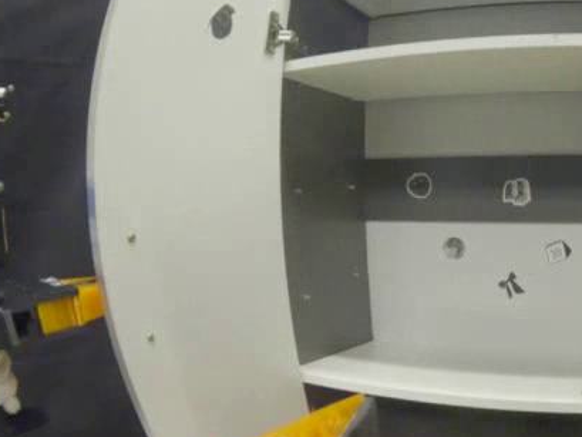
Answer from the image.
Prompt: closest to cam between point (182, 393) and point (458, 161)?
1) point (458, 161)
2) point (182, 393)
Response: 2)

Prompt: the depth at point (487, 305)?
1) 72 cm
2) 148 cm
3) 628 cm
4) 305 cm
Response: 1)

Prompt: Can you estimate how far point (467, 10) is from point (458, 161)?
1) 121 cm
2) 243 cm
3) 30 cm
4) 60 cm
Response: 3)

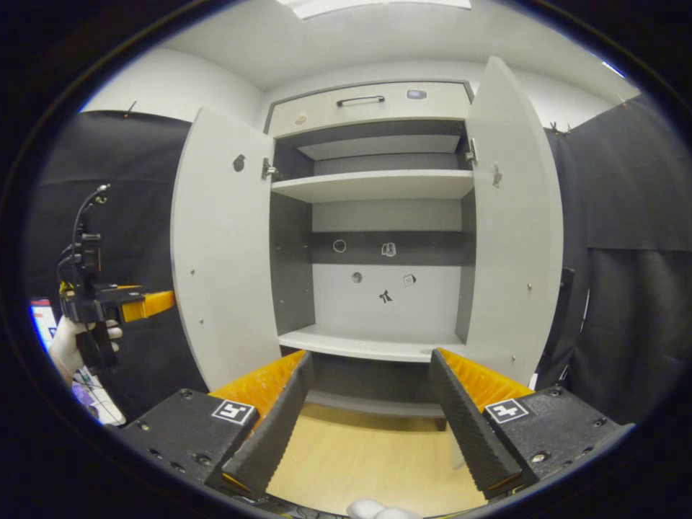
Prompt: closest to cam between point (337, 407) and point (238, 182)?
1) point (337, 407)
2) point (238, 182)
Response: 2)

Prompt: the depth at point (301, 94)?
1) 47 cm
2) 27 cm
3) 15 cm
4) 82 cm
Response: 1)

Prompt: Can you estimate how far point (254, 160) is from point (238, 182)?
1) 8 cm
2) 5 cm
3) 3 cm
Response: 1)

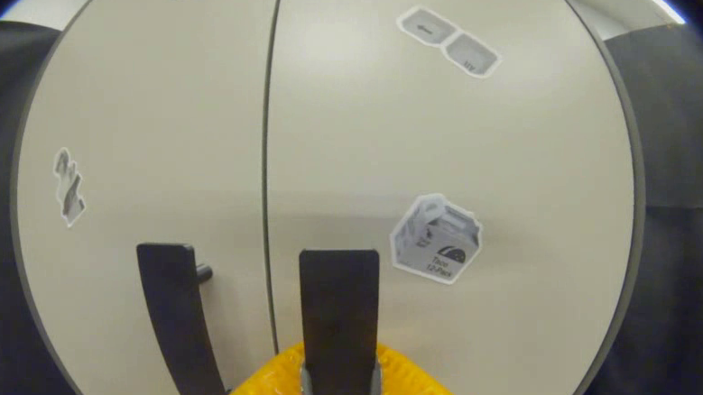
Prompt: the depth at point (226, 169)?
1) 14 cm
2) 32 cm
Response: 1)

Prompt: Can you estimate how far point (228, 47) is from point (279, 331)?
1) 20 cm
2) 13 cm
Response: 1)

